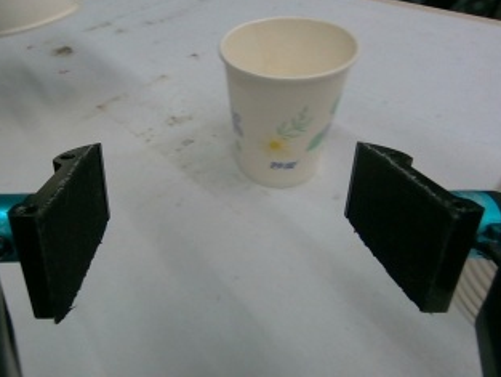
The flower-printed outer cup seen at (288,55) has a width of 58 mm.
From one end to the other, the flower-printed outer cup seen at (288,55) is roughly 95 mm.
